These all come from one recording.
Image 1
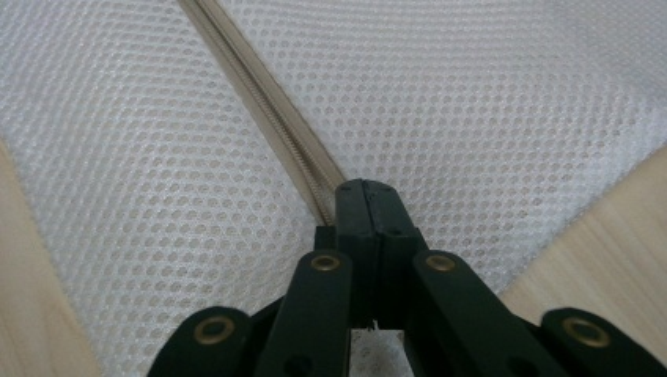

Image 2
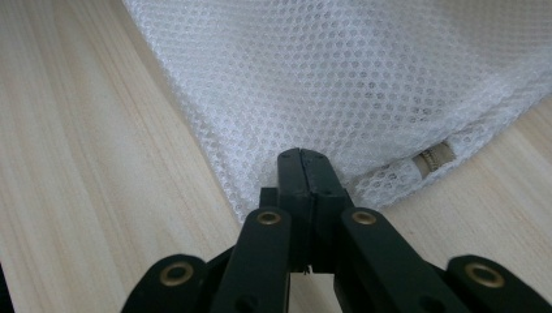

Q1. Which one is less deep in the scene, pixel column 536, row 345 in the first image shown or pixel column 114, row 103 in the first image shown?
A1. pixel column 536, row 345 in the first image shown

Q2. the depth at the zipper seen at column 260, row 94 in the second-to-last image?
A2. approx. 12.3 cm

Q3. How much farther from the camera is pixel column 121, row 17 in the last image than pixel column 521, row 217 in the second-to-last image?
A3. 3.5 cm

